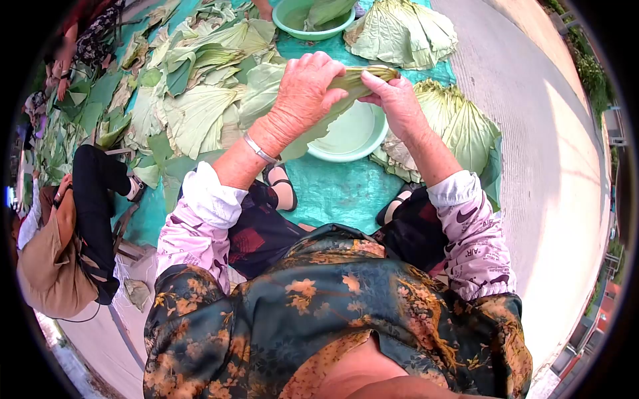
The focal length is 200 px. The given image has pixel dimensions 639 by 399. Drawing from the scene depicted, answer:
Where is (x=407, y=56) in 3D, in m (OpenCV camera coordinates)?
(0.367, -0.603, 0.650)

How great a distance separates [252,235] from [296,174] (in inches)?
15.62

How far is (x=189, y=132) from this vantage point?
23.29 inches

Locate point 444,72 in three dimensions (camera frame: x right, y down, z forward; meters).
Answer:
(0.604, -0.618, 0.717)

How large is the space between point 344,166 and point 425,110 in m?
0.366

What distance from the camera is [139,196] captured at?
0.683 meters

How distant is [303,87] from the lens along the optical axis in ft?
0.714

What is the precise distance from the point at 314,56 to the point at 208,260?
295 millimetres

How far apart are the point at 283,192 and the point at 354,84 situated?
447 mm

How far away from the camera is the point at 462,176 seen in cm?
24.0

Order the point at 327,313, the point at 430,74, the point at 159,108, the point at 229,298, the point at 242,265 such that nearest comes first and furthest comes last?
the point at 229,298, the point at 327,313, the point at 242,265, the point at 159,108, the point at 430,74

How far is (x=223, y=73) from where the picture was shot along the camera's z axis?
0.607 meters

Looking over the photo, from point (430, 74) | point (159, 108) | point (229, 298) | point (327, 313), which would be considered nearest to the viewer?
point (229, 298)

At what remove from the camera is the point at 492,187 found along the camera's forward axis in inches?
18.53

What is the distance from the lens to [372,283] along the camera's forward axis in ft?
0.821

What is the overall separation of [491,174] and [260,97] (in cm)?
70.7

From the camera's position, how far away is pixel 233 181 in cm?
24.1

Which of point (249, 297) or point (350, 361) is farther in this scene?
point (249, 297)

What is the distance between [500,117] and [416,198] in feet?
3.442

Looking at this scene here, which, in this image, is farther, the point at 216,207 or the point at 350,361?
the point at 216,207

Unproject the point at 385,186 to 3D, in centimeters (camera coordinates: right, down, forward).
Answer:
(24.5, -4.4, 74.8)

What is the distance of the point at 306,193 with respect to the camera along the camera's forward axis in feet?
2.412

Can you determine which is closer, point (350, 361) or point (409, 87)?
point (350, 361)
